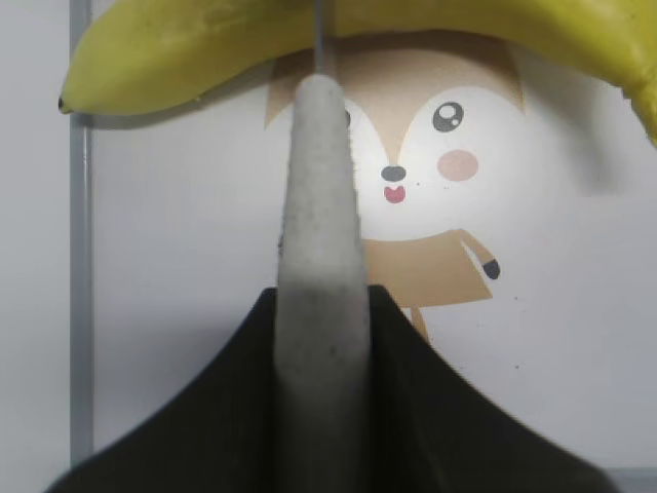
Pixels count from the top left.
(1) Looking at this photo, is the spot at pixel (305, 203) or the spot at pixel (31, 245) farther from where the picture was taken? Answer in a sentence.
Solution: Of the spot at pixel (305, 203) and the spot at pixel (31, 245), the one with the larger depth is the spot at pixel (31, 245).
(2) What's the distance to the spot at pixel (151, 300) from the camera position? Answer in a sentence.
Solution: The spot at pixel (151, 300) has a depth from the camera of 17.5 cm.
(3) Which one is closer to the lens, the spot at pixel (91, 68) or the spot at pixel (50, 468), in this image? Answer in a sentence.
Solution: Of the two, the spot at pixel (91, 68) and the spot at pixel (50, 468), the one nearest the camera is the spot at pixel (91, 68).
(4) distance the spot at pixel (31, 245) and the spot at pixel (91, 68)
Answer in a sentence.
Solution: In the real scene, the spot at pixel (31, 245) and the spot at pixel (91, 68) are separated by 7.1 cm, point to point.
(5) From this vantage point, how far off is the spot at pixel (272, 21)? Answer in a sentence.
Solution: The camera depth at the spot at pixel (272, 21) is 14.7 cm.
